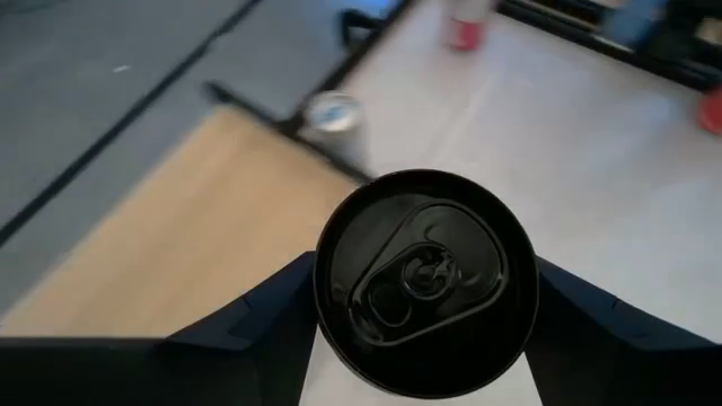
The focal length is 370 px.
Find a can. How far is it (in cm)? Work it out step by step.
Location: (334, 116)
Endpoints: (305, 130), (361, 130)
Apparent size = 361 - 305 = 56 px
Real size ≈ 5.7 cm
Distance = focal length × real size / apparent size = 370 × 5.7 / 56 = 37.7 cm
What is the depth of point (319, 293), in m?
0.092
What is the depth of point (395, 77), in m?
0.566
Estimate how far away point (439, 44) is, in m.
0.586
